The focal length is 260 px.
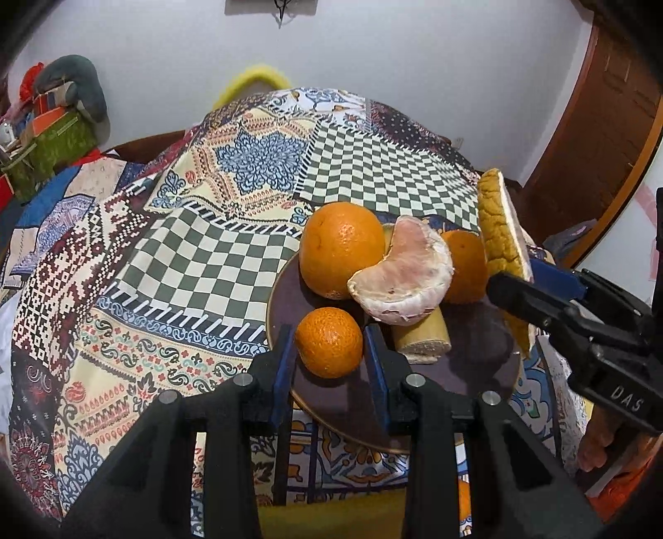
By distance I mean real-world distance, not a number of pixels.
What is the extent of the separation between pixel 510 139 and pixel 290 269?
204.9 centimetres

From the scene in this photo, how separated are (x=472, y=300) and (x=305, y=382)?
0.448 ft

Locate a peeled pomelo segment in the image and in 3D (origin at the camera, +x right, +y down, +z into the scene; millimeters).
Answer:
[404,282], at (38, 8, 130)

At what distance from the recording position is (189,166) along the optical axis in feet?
0.822

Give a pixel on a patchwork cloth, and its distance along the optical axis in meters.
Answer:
(232,232), 0.218 meters

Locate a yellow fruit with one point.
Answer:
(332, 514)

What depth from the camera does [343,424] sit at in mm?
117

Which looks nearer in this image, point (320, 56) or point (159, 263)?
point (159, 263)

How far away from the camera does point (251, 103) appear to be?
40.3cm

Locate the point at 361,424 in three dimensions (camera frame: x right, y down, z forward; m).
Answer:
(0.016, 0.086, 0.121)

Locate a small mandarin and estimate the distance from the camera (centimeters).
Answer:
(330,342), 11.0 centimeters

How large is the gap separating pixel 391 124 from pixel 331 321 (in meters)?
0.445

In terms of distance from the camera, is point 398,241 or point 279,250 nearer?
point 398,241

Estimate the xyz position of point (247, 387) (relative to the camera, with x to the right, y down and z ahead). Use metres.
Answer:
(-0.027, 0.038, 0.072)

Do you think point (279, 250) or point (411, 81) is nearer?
point (279, 250)

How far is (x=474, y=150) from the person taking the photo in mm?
1473

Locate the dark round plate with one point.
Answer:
[477, 353]

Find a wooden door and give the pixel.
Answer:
(601, 125)

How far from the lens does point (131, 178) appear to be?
52.7 centimetres

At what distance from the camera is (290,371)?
0.092 meters

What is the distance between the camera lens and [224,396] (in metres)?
0.067

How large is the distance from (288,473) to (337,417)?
0.149 feet

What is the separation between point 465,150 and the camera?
146.9 centimetres
